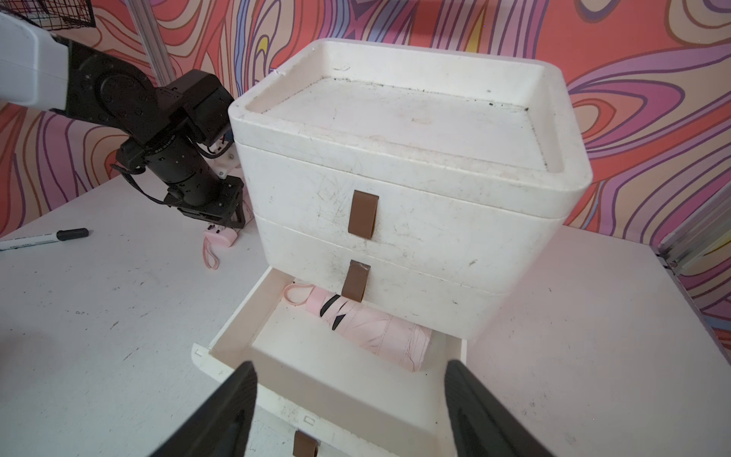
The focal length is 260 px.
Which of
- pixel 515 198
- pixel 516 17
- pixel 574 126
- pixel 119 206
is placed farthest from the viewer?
pixel 119 206

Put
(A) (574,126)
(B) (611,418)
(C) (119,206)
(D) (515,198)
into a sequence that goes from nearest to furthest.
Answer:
(D) (515,198) < (A) (574,126) < (B) (611,418) < (C) (119,206)

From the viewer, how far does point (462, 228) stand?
0.612ft

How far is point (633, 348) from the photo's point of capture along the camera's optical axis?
1.134 feet

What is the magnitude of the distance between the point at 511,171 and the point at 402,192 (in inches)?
2.73

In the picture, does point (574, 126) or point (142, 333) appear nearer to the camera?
point (574, 126)

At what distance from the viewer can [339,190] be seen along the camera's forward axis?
20.9 cm

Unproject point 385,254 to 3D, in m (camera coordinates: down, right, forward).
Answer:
(0.022, 0.030, 0.231)

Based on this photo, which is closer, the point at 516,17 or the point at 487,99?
the point at 487,99

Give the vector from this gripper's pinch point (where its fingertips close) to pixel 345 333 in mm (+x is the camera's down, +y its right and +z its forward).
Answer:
(74, -10, 229)

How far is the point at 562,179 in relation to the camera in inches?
6.05

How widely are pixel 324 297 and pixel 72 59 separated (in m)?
0.318

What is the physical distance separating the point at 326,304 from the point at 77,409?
284mm

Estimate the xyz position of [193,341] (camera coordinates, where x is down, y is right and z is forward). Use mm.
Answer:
(138, -208, 335)

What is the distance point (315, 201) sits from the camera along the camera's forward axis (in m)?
0.227

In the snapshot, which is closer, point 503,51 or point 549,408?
point 549,408

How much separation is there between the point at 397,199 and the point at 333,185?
53 millimetres

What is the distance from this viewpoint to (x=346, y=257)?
0.256 m

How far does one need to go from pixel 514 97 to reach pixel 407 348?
28.9cm

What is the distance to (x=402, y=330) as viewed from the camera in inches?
11.72

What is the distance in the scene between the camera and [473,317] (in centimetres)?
23.9

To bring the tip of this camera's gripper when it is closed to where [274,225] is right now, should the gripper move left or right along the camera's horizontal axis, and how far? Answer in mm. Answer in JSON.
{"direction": "left", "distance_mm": 83}

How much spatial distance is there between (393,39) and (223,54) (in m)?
0.419

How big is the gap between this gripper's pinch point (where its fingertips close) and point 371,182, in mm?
128

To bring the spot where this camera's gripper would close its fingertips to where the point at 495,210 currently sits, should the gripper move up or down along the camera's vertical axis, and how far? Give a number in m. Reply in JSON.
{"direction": "up", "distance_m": 0.061}

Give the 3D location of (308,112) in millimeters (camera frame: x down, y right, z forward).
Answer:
(-104, -42, 247)

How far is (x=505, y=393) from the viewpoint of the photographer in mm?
301
